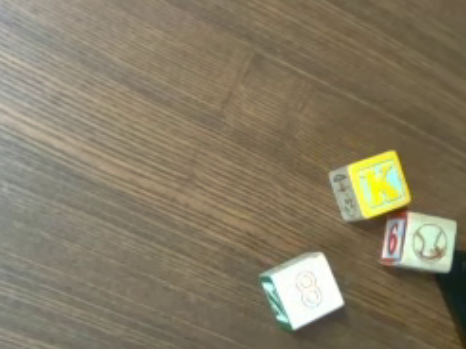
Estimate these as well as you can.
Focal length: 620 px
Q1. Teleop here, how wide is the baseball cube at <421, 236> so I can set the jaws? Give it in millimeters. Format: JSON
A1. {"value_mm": 37}

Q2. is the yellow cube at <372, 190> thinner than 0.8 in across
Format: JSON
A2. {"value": false}

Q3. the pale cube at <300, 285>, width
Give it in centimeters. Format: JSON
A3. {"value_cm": 3.3}

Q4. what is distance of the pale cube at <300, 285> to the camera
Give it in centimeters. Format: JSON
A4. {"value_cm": 30.6}

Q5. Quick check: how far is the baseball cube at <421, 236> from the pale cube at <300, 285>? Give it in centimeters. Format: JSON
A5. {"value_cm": 7.2}

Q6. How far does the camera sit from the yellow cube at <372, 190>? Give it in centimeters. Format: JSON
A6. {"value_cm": 32.0}

